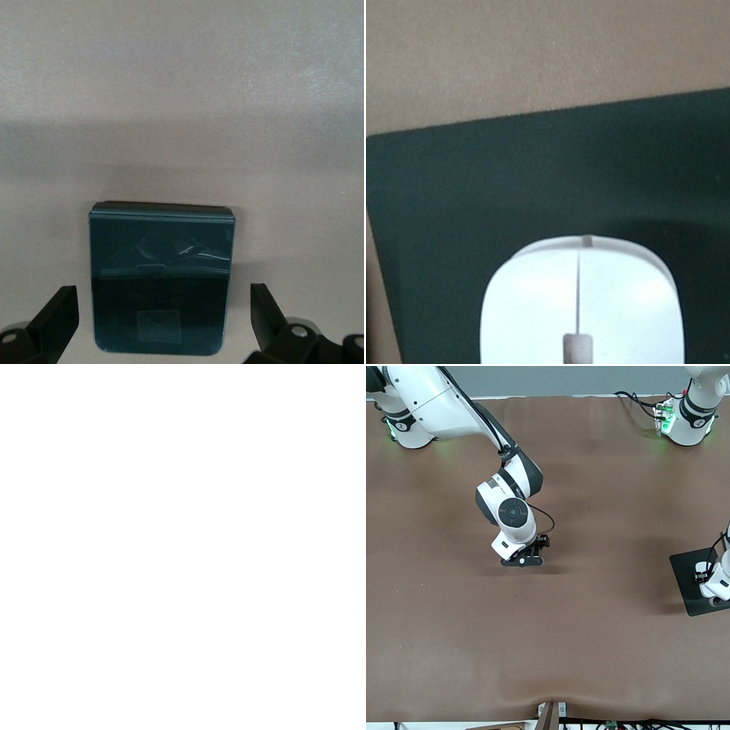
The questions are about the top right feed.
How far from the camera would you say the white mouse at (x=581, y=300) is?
The camera is 0.129 meters from the white mouse at (x=581, y=300).
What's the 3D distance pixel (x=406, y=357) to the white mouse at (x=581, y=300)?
They're about 0.128 meters apart.
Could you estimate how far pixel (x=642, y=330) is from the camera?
Estimated at 0.126 meters.
